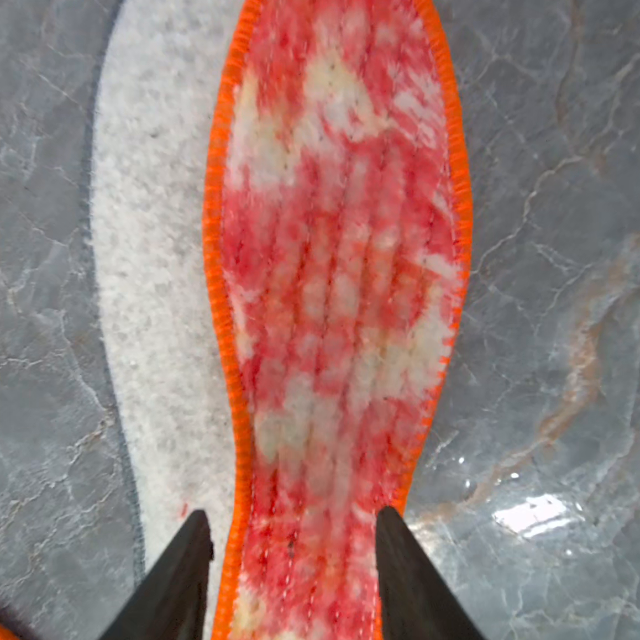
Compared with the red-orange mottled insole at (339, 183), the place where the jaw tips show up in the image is lower.
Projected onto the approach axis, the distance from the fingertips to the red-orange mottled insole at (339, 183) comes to 0.051 m.
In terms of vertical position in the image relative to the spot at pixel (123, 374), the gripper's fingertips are further down.
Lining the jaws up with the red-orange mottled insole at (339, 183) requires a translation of 0.014 m to the right and 0.073 m up.
